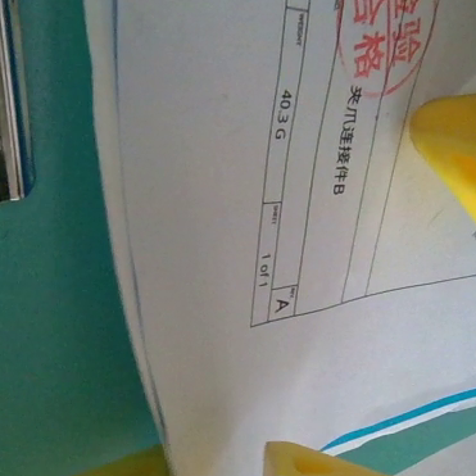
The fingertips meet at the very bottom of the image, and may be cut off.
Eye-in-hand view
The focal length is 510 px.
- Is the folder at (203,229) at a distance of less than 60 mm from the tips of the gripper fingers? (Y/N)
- Y
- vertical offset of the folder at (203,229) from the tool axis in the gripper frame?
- 42 mm up
